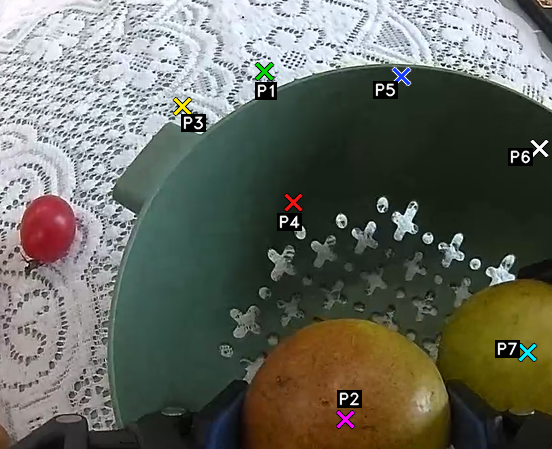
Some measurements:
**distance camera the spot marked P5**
Close to 17.2 cm.

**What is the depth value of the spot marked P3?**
I'd say 27.1 cm.

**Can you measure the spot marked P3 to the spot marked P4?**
My estimate is 10.7 cm.

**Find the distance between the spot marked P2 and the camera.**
Looks like 10.4 cm.

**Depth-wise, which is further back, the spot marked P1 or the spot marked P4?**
It's the spot marked P1.

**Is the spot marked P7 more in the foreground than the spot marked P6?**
Yes

